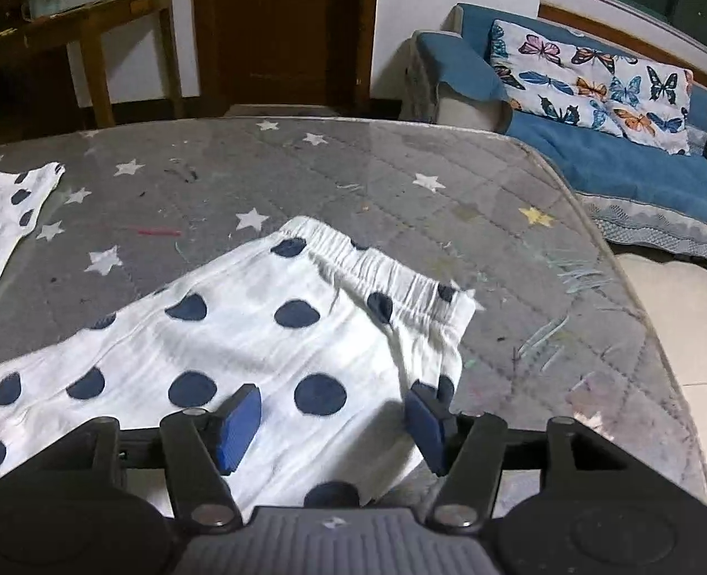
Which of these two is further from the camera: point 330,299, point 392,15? point 392,15
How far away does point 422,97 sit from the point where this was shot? 126 cm
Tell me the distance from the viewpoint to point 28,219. 24 cm
